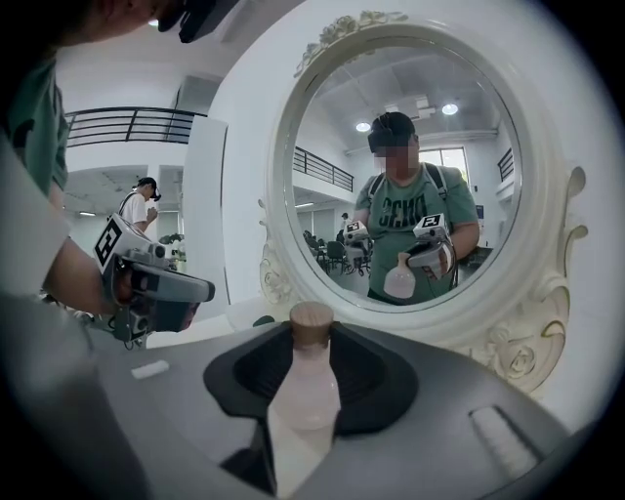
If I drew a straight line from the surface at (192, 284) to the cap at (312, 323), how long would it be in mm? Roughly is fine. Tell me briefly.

The 3D distance between the surface at (192, 284) and the cap at (312, 323) comes to 142 millimeters.

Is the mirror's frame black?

No, it's white or cream.

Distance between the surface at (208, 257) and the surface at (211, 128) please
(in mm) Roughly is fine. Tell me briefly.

The real-world distance between the surface at (208, 257) and the surface at (211, 128) is approximately 808 millimeters.

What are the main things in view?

An ornate mirror, a bottle with a stopper, hand-held grippers, people and a balcony railing are in view.

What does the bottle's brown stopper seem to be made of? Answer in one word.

Wood

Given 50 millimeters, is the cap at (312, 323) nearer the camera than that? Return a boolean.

false

